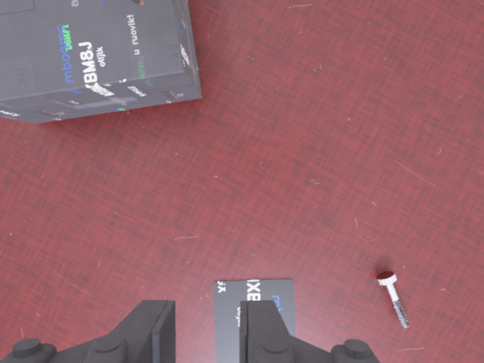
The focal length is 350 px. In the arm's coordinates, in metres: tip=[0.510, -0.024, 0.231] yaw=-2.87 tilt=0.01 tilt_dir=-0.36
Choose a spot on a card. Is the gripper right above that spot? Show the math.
Card: pixel (231, 305)
Spot straight below the gripper: (231, 237)
Gap right in the image ≈ -0.001 m
Gap up in the image ≈ -0.046 m
Image right, in the arm's axes = (cos(yaw), sin(yaw)) = (cos(-2.87), sin(-2.87)) = (-0.963, -0.268)
Image up, in the arm's axes = (-sin(yaw), cos(yaw)) = (0.268, -0.963)
Move = gap right · image right + gap up · image up = -0.001 · (-0.963, -0.268) + (-0.046) · (0.268, -0.963) = (-0.011, 0.045) m
New position = tip + move = (0.510, -0.024) + (-0.011, 0.045) = (0.499, 0.021) m
Length of the move = √((-0.011)² + 0.045²) = 0.046 m
Lined up (within 0.02 m)? 0.046 ≥ 0.02, so no
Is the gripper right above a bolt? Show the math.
Bolt: pixel (392, 294)
Spot straight below the gripper: (231, 237)
Gap right in the image ≈ 0.103 m
Gap up in the image ≈ -0.035 m
Image right, in the arm's axes = (cos(yaw), sin(yaw)) = (cos(-2.87), sin(-2.87)) = (-0.963, -0.268)
Image up, in the arm's axes = (-sin(yaw), cos(yaw)) = (0.268, -0.963)
Move = gap right · image right + gap up · image up = 0.103 · (-0.963, -0.268) + (-0.035) · (0.268, -0.963) = (-0.109, 0.006) m
New position = tip + move = (0.510, -0.024) + (-0.109, 0.006) = (0.401, -0.018) m
Length of the move = √((-0.109)² + 0.006²) = 0.109 m
Lined up (within 0.02 m)? 0.109 ≥ 0.02, so no
